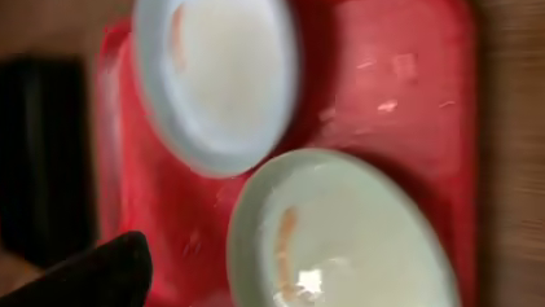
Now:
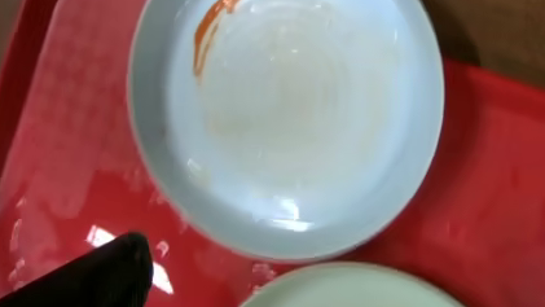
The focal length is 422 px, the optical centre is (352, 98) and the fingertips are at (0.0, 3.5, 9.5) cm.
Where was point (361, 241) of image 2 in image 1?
[275, 132]
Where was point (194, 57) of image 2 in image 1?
[176, 61]
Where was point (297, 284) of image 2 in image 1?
[264, 185]
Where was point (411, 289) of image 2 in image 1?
[332, 163]
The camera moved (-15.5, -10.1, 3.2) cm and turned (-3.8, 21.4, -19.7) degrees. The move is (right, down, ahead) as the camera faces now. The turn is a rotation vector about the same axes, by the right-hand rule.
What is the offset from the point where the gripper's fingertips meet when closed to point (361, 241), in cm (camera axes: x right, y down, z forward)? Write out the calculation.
Match in image 1: (275, 132)
Lens distortion: small
Corrected for the turn = (275, 132) rotated by (3.8, -21.4, 19.7) degrees = (91, 45)
Shift in x = 91 - 361 = -270 px
Pixels from centre = 91 - 352 = -261 px
Depth = (focal length * move right - pixels from centre * move ahead) / shift = (422 * (-15.5) - (-261) * 3.2) / (-270) = (-6541 - (-835.2)) / (-270) = -5705.8 / (-270) = 21.1 cm
Right of the camera = (x - centre x) * depth / focal length = (361 - 352) * 21.1 / 422 = 0.5 cm
Down from the camera = (y - centre y) * depth / focal length = (241 - 98) * 21.1 / 422 = 7.2 cm
From the fingertips = (right, down, depth) - fingertips = (0.5, 7.2, 21.1) - (0.0, 3.5, 9.5) = (0.5, 3.7, 11.6) cm
Between the fingers? no
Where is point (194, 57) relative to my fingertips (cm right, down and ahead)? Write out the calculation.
Match in image 1: (176, 61)
Lens distortion: small
Corrected for the turn = (176, 61) rotated by (3.8, -21.4, 19.7) degrees = (-18, -87)
Shift in x = -18 - 194 = -212 px
Pixels from centre = -18 - 352 = -370 px
Depth = (focal length * move right - pixels from centre * move ahead) / shift = (422 * (-15.5) - (-370) * 3.2) / (-212) = (-6541 - (-1184)) / (-212) = -5357 / (-212) = 25.3 cm
Right of the camera = (x - centre x) * depth / focal length = (194 - 352) * 25.3 / 422 = -9.5 cm
Down from the camera = (y - centre y) * depth / focal length = (57 - 98) * 25.3 / 422 = -2.5 cm
From the fingertips = (right, down, depth) - fingertips = (-9.5, -2.5, 25.3) - (0.0, 3.5, 9.5) = (-9.5, -6.0, 15.8) cm
Between the fingers? no
